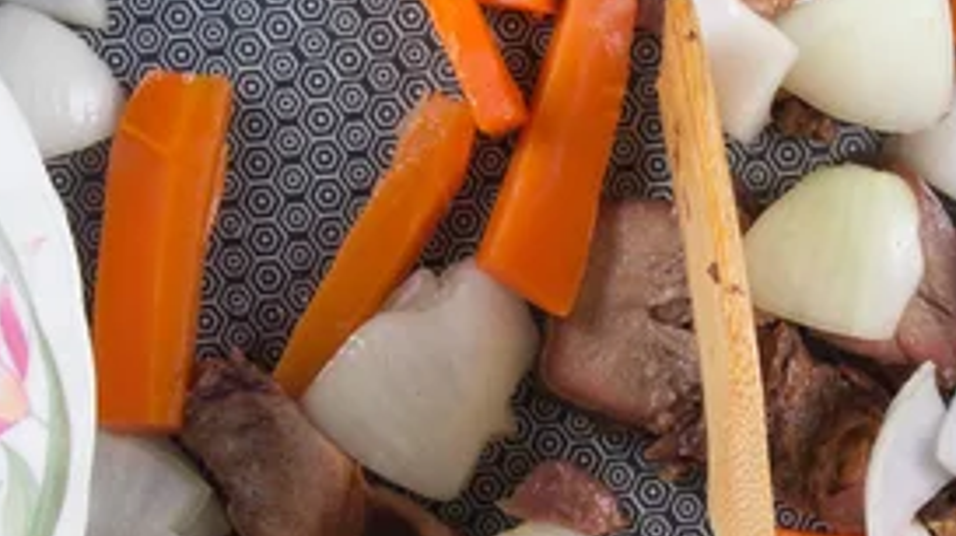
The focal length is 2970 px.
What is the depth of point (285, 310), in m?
0.565
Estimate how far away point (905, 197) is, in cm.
54.2
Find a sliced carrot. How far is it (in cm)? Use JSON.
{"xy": [565, 138], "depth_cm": 55.3}
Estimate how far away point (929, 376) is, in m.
0.552
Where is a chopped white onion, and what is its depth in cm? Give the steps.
Pixel: (428, 380)
Opposite edges: (358, 460), (506, 289)
Span in the image = sqrt((506 - 358)^2 + (460 - 289)^2) = 226 px
Actual span ≈ 4.2 cm
Depth = focal length * actual span / span in the image = 2970 * 4.2 / 226 = 55.2 cm
